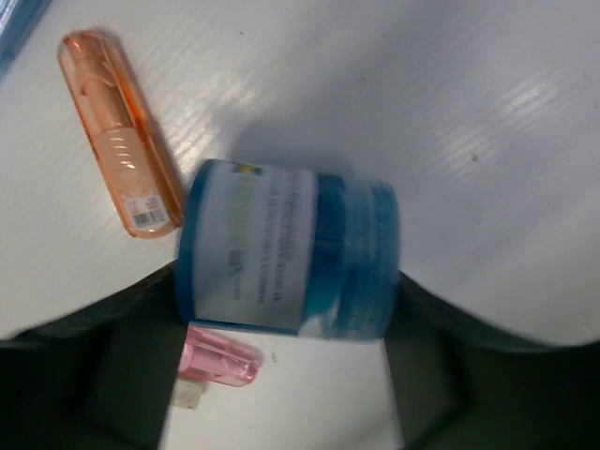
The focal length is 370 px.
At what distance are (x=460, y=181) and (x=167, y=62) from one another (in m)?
0.136

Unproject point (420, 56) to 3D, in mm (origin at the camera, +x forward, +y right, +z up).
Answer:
(148, 49, 69)

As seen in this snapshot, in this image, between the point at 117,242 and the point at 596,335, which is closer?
the point at 117,242

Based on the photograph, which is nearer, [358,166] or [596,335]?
[358,166]

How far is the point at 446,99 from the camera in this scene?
0.154 meters

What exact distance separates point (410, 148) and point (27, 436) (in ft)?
0.506

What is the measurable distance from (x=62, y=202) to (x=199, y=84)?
8.6 cm

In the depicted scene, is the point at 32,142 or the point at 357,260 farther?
the point at 32,142

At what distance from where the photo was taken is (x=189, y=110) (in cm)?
15.5

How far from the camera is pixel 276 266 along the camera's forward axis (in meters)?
0.114

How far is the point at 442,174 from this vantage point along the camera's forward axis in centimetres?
16.6

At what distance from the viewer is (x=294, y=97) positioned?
0.153m

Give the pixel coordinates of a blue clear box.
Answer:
(286, 247)

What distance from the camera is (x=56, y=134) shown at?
15.8 centimetres

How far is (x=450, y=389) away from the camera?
0.076 m

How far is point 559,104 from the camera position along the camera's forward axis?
0.508ft

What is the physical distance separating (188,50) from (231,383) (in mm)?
171

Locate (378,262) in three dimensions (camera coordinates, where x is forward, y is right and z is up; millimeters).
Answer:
(118, 25, -11)
